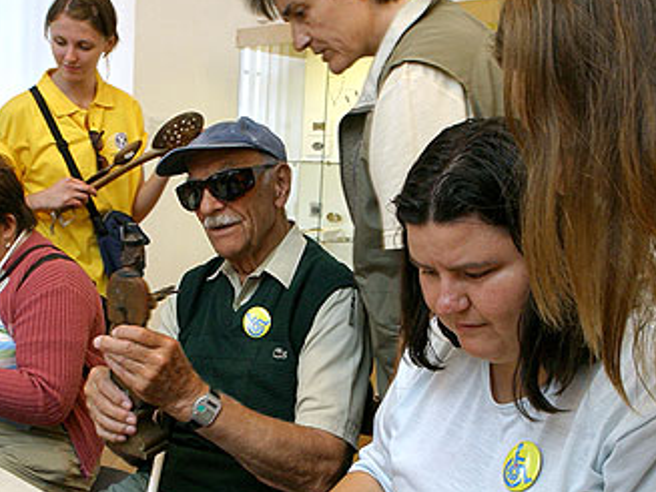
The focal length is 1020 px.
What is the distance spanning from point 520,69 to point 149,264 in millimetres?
5540

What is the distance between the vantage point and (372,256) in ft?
7.84

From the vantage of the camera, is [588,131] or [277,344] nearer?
[588,131]

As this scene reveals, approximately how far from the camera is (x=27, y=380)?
2357 mm

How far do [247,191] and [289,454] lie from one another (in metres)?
0.58

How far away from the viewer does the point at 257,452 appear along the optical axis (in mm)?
1918

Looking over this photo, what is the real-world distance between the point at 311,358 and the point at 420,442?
0.61 meters

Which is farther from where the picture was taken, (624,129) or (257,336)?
(257,336)

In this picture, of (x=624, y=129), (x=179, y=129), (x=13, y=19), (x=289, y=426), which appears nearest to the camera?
(x=624, y=129)

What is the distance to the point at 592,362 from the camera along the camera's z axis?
1298 mm

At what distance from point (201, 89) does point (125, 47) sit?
1.84 feet

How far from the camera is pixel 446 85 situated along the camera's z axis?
7.54ft

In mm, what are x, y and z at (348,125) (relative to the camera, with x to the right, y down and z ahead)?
(46, -291, 2552)

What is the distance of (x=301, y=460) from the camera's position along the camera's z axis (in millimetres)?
1949

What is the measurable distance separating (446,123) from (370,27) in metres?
0.40

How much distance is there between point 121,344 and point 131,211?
8.44ft

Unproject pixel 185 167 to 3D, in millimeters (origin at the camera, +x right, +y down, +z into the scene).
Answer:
(-320, -174, 2298)

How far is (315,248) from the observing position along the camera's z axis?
2.24m

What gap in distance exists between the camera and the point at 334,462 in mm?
1995

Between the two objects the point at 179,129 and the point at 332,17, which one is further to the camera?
the point at 179,129

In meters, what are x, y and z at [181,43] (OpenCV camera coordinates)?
(-0.91, -1.25, 6.42)

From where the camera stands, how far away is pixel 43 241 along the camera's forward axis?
8.56 ft

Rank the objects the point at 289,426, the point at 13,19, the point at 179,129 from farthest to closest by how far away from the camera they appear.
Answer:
1. the point at 13,19
2. the point at 179,129
3. the point at 289,426
